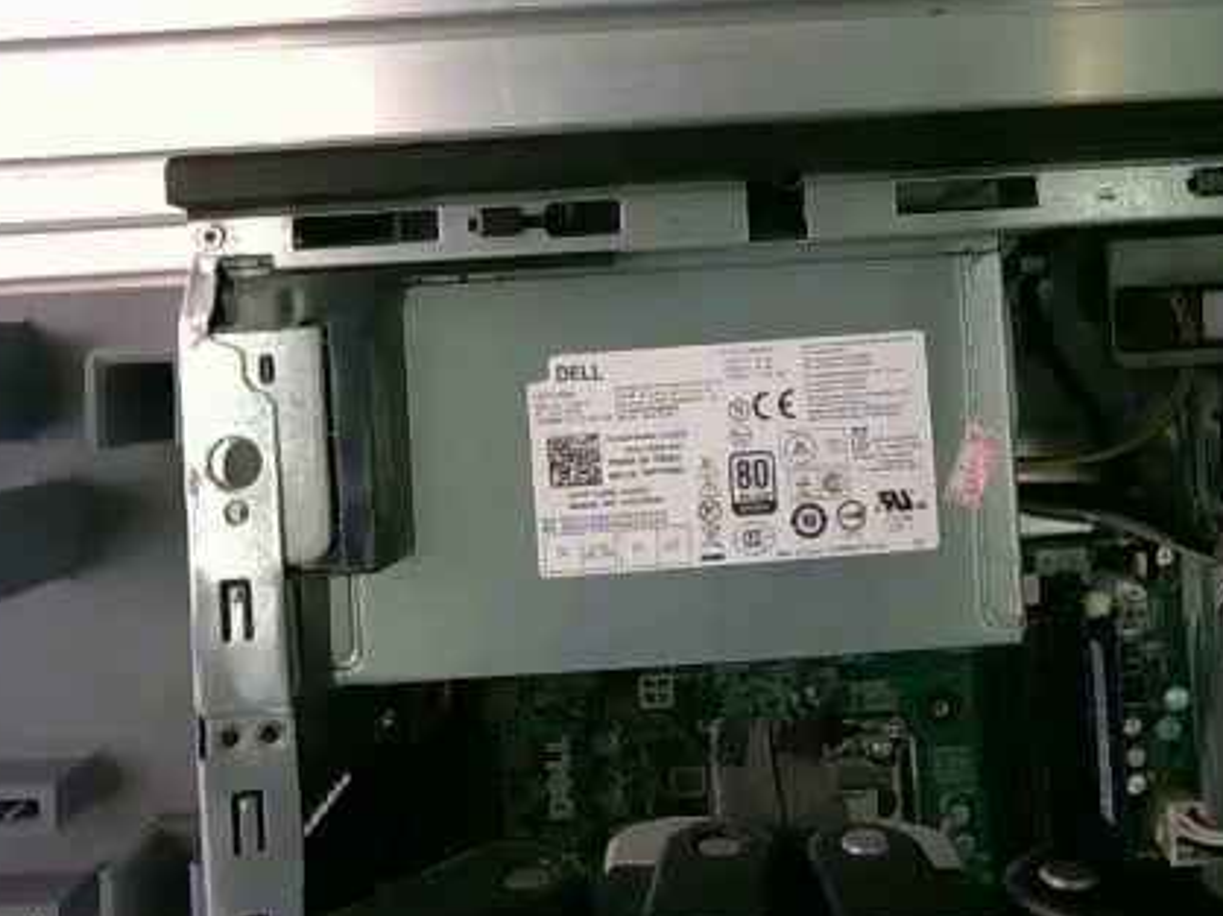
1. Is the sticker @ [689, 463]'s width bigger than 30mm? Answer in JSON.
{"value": true}
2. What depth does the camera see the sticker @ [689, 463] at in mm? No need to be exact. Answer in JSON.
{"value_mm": 223}
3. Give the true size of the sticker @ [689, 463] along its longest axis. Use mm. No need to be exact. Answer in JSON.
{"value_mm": 76}
